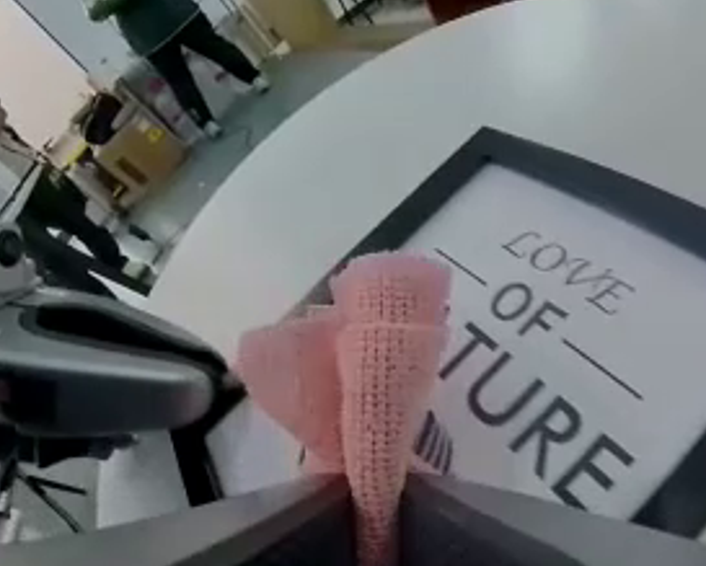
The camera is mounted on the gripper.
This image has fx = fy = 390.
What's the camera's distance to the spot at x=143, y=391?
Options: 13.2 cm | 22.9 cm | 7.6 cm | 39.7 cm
13.2 cm

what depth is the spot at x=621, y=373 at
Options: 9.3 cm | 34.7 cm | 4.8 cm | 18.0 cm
9.3 cm

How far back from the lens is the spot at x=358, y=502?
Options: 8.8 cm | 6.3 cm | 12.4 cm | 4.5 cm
8.8 cm

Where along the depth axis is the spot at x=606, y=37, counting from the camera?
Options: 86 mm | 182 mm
182 mm

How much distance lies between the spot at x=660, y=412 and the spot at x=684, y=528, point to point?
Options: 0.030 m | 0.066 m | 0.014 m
0.030 m

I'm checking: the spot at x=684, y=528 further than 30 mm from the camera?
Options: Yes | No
Yes

